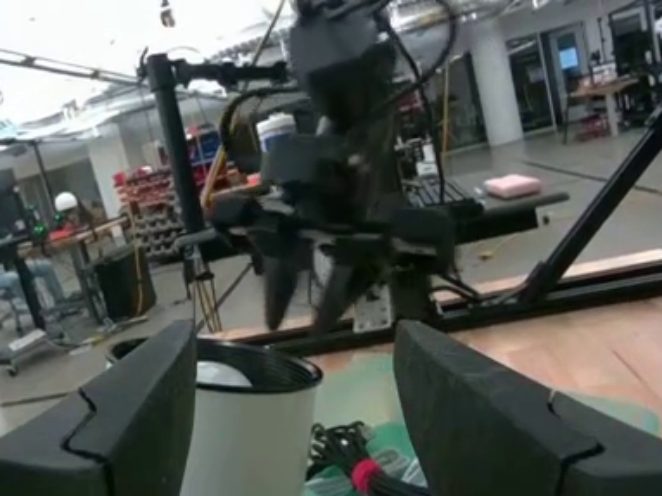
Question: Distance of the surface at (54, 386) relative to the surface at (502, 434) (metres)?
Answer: 3.28 metres

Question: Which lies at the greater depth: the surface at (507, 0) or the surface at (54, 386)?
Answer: The surface at (507, 0)

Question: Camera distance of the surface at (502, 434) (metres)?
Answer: 0.07 metres

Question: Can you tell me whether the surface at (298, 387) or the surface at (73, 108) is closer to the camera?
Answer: The surface at (298, 387)

